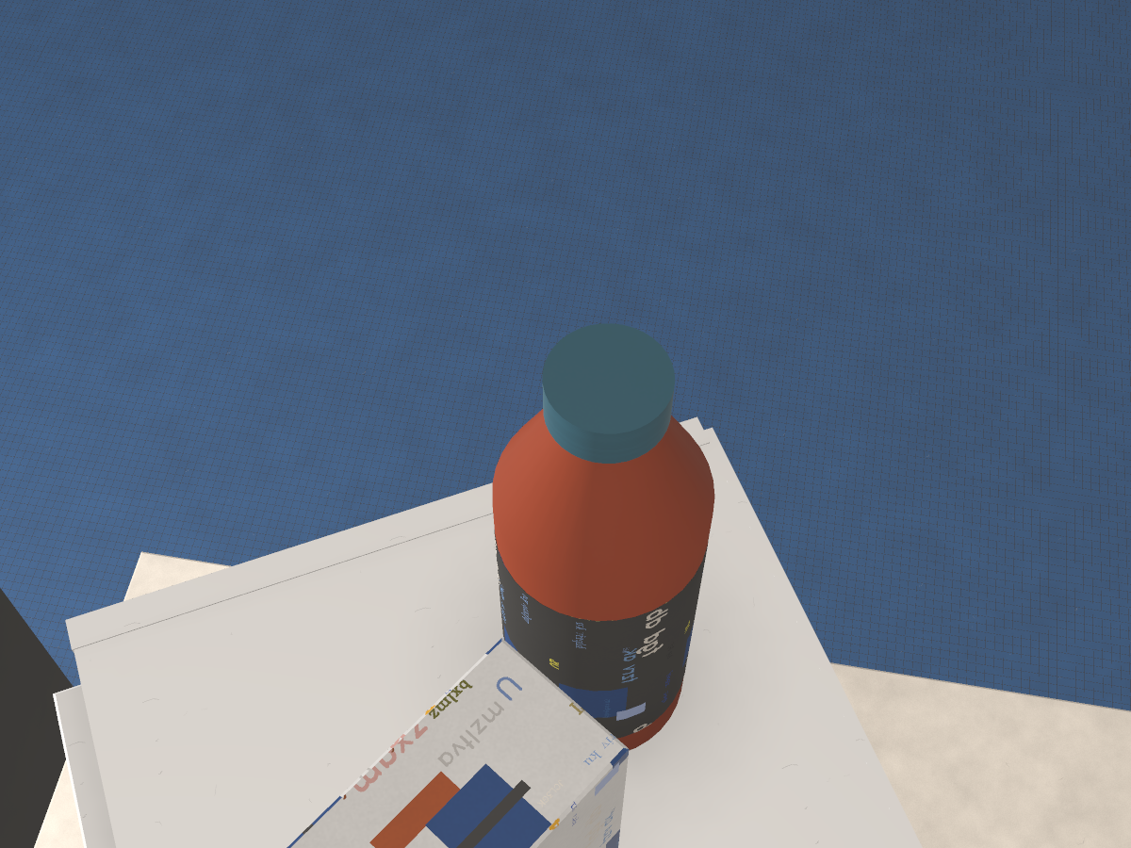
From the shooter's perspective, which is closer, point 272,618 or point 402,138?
point 272,618

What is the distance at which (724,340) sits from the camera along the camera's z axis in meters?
2.31

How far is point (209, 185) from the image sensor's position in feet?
8.12

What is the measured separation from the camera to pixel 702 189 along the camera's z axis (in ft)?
8.11

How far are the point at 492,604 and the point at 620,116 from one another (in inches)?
84.52

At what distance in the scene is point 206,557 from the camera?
211.2cm

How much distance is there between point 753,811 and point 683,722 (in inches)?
1.39

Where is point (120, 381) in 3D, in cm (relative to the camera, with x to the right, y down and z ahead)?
(-67.7, -6.5, 227.0)

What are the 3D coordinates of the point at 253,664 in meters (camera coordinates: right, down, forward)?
(-0.101, 0.078, 0.485)

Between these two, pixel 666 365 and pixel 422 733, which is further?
pixel 666 365

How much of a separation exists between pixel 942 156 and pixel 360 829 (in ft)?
7.83

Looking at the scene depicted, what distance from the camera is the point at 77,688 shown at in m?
0.49

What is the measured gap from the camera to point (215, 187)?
2473 millimetres

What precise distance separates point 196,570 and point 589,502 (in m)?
0.94

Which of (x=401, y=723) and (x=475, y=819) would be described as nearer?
(x=475, y=819)

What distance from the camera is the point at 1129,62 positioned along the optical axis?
262.6 centimetres

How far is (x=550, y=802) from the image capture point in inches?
11.17
